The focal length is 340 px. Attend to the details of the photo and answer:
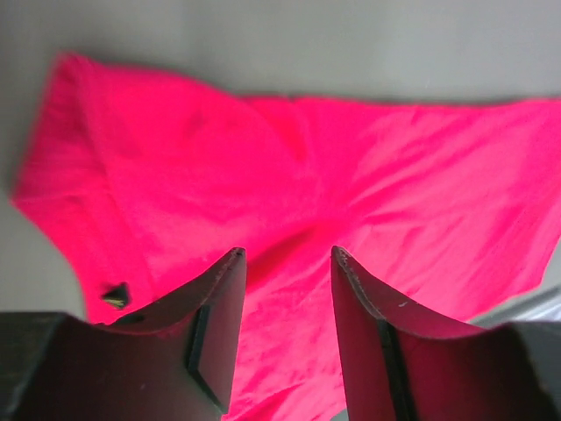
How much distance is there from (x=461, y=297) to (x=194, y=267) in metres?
0.391

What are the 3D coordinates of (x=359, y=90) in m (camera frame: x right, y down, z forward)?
(0.052, -0.084, 0.237)

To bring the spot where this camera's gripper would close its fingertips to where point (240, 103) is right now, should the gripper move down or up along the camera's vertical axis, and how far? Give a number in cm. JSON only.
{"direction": "up", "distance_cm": 8.0}

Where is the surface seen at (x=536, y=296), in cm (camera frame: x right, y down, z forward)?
(45.5, 15.4, 61.3)

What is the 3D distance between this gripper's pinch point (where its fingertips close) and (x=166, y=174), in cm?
8.7

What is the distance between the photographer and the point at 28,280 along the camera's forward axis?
19.0 centimetres

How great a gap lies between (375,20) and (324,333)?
0.916ft

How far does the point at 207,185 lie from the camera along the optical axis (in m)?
0.206

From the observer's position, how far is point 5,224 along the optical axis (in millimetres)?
173

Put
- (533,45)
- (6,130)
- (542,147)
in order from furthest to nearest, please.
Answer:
(542,147) → (533,45) → (6,130)

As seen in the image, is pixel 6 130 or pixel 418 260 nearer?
pixel 6 130

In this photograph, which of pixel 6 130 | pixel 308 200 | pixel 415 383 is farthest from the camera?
pixel 308 200

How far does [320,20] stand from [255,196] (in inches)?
4.47

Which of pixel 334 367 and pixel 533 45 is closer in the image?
pixel 533 45

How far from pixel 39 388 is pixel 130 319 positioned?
0.132ft

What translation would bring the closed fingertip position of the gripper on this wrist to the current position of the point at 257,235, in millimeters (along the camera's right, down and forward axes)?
(-21, -2, 94)

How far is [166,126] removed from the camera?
0.176m

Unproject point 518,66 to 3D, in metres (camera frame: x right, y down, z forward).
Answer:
(0.209, -0.130, 0.304)

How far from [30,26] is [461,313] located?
0.551 m

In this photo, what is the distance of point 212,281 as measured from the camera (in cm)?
10.3

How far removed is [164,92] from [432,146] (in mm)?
224

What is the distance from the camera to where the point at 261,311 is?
0.286 meters

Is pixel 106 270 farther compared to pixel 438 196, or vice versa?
pixel 438 196

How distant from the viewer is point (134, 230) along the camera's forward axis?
0.658ft

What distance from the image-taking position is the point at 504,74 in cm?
30.0

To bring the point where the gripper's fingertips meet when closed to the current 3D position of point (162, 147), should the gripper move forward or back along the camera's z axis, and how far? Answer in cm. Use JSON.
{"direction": "forward", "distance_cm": 3.1}

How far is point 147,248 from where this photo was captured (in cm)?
21.0
